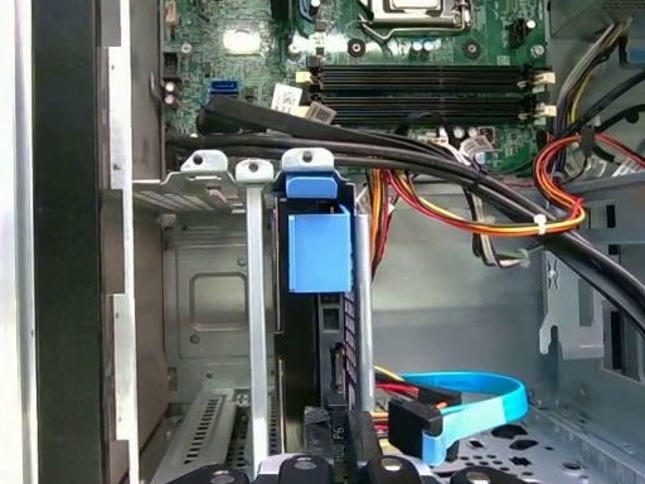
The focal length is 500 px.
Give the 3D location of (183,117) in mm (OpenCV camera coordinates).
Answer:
(-85, -76, 299)

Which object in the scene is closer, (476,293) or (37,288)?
(37,288)

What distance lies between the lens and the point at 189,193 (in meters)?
0.202

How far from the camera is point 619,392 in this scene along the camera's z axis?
10.67 inches

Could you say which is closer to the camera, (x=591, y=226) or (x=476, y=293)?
(x=591, y=226)

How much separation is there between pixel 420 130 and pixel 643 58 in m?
0.166

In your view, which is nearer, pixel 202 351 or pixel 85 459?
pixel 85 459

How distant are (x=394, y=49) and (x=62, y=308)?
25.3 cm

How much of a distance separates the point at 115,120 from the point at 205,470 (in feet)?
0.344

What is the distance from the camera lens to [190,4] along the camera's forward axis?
0.301 meters

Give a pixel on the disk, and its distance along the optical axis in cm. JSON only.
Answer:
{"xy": [320, 247], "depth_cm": 16.6}

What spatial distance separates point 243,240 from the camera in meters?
0.315

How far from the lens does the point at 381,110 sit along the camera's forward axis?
30.6 centimetres

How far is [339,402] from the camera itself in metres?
0.165

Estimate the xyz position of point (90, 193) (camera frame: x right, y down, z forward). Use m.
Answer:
(-0.068, -0.014, 0.143)

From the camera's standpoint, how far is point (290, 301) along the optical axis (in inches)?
6.64

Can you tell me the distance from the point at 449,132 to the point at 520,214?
0.087 meters

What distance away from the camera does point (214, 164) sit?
162 mm
